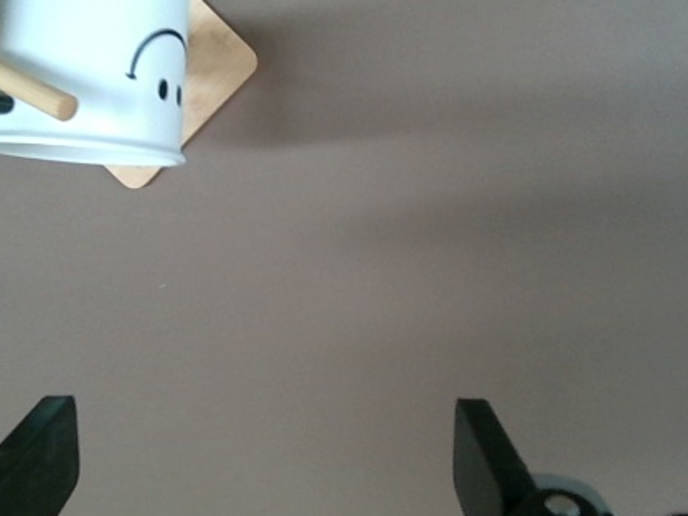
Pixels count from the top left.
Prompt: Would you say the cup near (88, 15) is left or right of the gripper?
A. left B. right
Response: A.

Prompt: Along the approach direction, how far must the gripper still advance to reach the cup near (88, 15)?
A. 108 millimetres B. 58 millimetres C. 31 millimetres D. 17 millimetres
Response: A.

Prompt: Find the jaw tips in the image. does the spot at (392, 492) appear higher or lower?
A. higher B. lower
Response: B.

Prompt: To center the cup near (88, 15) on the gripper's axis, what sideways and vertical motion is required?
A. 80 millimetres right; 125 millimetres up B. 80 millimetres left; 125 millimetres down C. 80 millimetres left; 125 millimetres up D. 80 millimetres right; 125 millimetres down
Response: C.

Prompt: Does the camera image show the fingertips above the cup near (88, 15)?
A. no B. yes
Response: A.

